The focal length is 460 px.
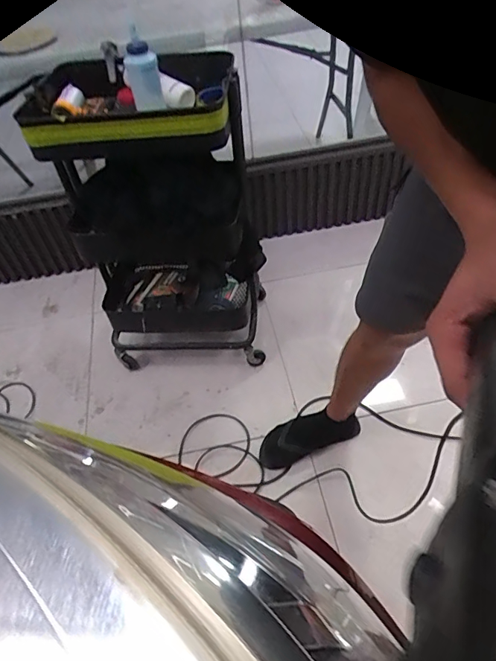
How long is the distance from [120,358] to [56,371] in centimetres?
24.0

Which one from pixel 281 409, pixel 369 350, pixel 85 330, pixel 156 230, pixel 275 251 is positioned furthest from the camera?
pixel 275 251

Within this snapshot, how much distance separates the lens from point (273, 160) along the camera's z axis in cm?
164.9

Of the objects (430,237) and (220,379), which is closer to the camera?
(430,237)

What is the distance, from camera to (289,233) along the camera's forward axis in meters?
1.82

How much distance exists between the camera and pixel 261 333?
1419mm

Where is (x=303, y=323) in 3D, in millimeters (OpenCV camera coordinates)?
(190, -24, 1570)

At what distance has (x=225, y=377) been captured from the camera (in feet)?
4.54

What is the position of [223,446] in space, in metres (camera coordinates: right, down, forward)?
(-0.066, 0.316, 1.240)

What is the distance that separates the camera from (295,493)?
3.748ft

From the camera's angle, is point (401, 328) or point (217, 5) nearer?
point (401, 328)

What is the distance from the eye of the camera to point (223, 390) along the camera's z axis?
1363mm

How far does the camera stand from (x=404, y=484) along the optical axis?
1137mm

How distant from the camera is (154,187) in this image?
106.6 centimetres

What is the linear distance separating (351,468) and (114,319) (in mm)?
781

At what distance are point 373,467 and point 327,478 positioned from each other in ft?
0.41

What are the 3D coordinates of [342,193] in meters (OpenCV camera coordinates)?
(0.356, -0.519, 1.729)

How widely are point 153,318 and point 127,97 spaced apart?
565 millimetres

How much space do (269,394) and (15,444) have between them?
1039mm

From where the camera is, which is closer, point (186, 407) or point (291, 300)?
point (186, 407)

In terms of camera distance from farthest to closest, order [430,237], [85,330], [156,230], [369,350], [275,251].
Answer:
[275,251] > [85,330] > [156,230] > [369,350] > [430,237]

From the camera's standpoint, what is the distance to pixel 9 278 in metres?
1.73

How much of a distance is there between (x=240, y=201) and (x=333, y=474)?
2.350 ft
